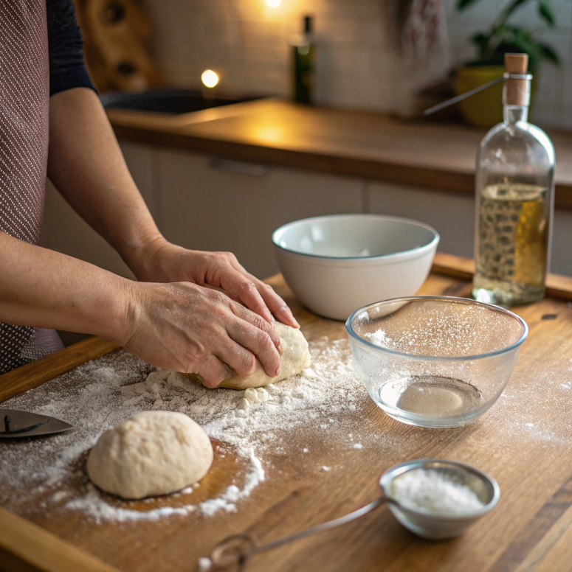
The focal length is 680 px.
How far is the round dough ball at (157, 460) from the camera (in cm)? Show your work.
Opposite edges: (89, 454), (213, 454)
Physical size ~ 12.0 cm
Size in pixels = 213 - 89 = 124 px
Depth = focal length * physical size / size in pixels = 680 * 12.0 / 124 = 65.8 cm
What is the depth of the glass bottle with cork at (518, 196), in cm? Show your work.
Opposite edges: (518, 53), (509, 307)
Physical size ~ 40.0 cm
Size in pixels = sqrt((518 - 509)**2 + (307 - 53)**2) = 254 px
Depth = focal length * physical size / size in pixels = 680 * 40.0 / 254 = 107.1 cm
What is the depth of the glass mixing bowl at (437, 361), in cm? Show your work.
Opposite edges: (346, 330), (528, 330)
Physical size ~ 21.2 cm
Size in pixels = 528 - 346 = 182 px
Depth = focal length * physical size / size in pixels = 680 * 21.2 / 182 = 79.2 cm
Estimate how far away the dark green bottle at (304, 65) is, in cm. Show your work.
Opposite edges: (304, 16), (304, 104)
Physical size ~ 33.4 cm
Size in pixels = 104 - 16 = 88 px
Depth = focal length * physical size / size in pixels = 680 * 33.4 / 88 = 258.1 cm
